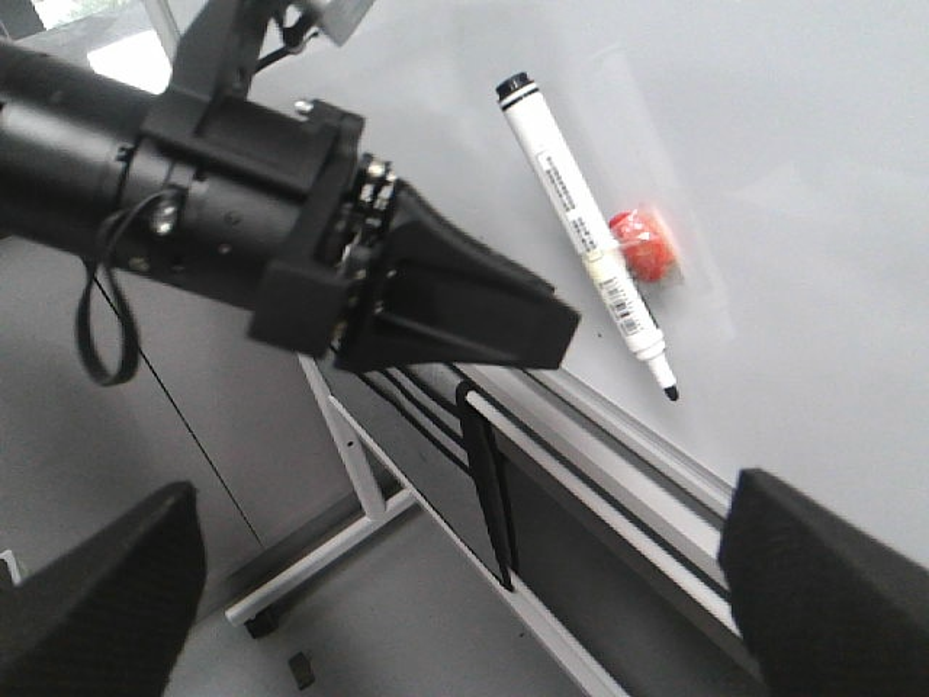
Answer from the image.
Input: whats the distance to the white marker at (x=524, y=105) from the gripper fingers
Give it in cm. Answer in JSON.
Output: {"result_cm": 18.4}
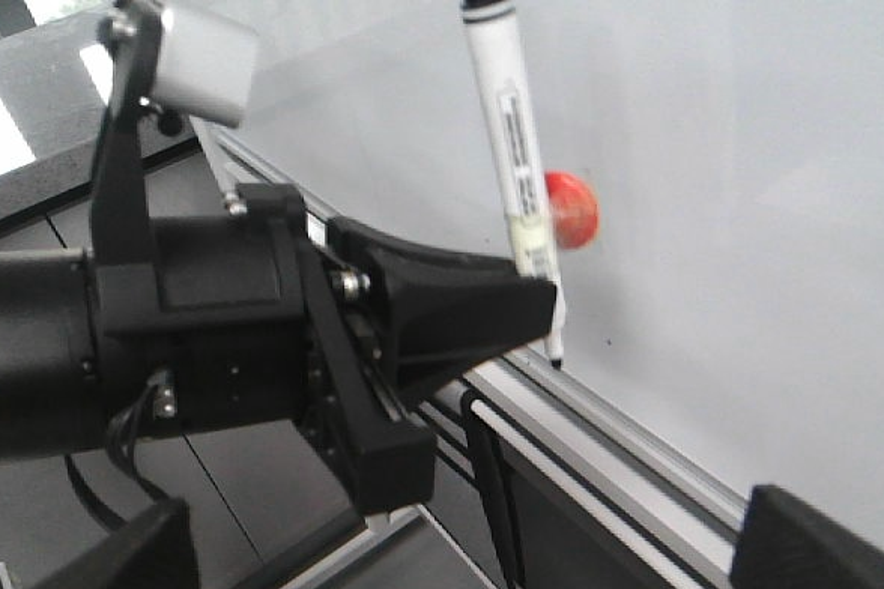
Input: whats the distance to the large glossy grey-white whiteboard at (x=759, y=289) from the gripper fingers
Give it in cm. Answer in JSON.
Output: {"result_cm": 17.0}
